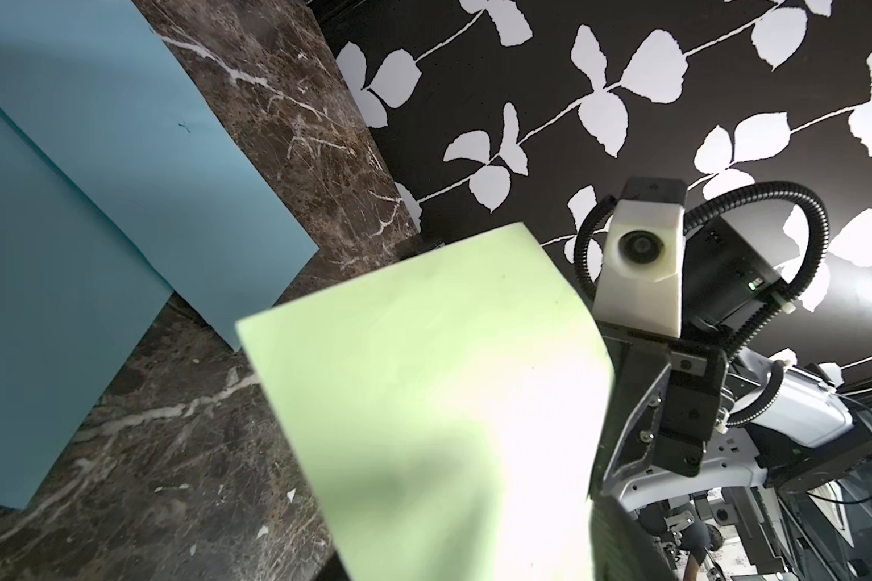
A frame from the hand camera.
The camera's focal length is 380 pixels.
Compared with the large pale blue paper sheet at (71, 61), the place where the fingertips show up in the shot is lower.
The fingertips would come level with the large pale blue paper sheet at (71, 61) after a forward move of 20.1 centimeters.
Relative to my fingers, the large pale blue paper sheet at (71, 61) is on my left.
